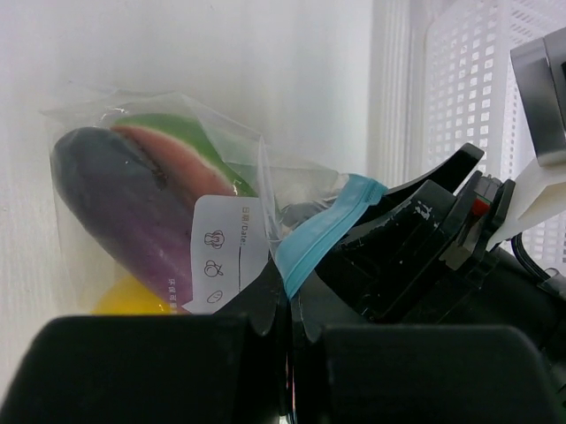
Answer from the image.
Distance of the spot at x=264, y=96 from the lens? 275 mm
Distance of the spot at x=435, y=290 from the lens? 130 mm
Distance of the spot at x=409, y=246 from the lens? 124 mm
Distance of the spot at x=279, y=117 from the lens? 282 mm
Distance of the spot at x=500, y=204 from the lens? 132 mm
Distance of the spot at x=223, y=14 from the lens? 253 mm
